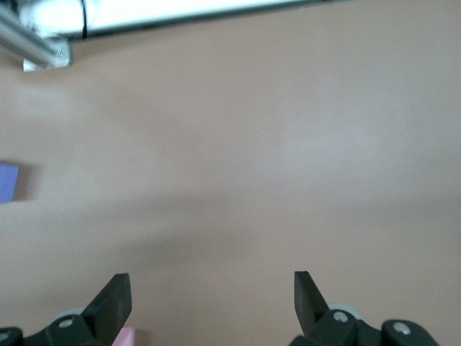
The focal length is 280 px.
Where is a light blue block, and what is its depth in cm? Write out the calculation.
Location: (9, 172)
Edges: (9, 165), (9, 202)
Size in the image = 202 - 165 = 37 px
True size ≈ 6.6 cm
Depth = focal length · true size / size in the image = 280 · 6.6 / 37 = 49.9 cm
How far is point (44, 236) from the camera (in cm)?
48.6
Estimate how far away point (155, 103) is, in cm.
47.6
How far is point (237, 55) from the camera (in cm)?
47.0
